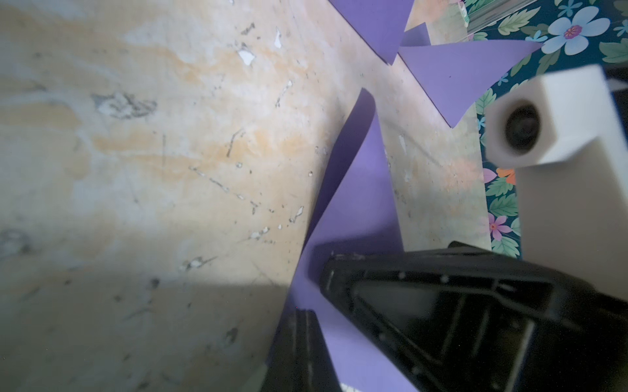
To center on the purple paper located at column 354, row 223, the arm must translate right.
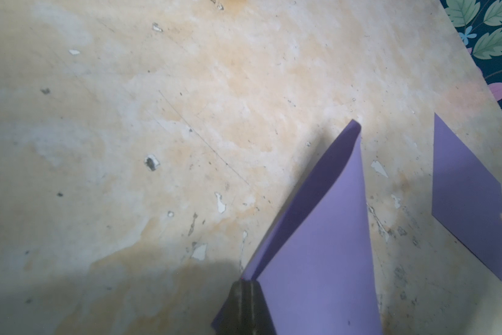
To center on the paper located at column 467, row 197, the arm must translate right.
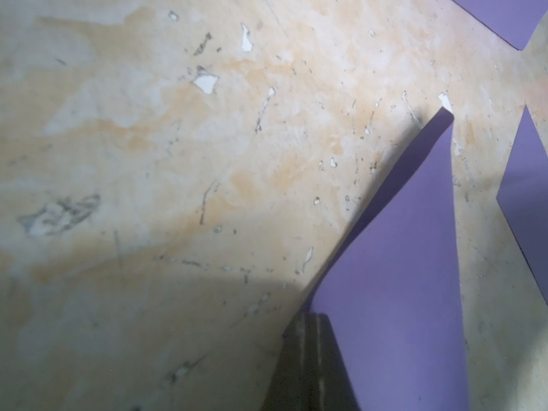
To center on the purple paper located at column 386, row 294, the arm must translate right.
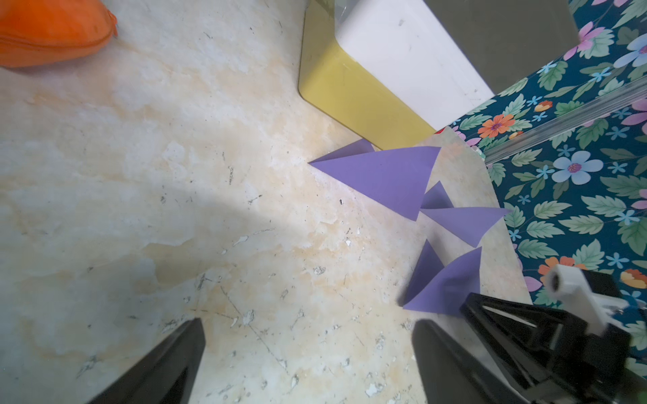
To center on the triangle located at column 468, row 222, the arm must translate right.
